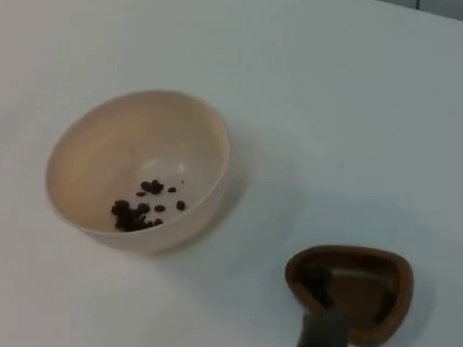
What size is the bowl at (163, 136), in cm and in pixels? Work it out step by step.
True span ≈ 14.4 cm
Edges: (50, 158), (226, 180)
Span in pixels = √((226 − 50)² + (180 − 158)²) = 177 px
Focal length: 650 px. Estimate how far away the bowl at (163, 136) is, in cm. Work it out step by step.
Depth = focal length × true span / span in pixels = 650 × 14.4 / 177 = 52.9 cm
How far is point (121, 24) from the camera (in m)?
0.721
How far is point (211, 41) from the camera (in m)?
0.688
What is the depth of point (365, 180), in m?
0.555
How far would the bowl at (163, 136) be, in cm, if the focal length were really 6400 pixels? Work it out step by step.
Depth = focal length × true span / span in pixels = 6400 × 14.4 / 177 = 520.7 cm
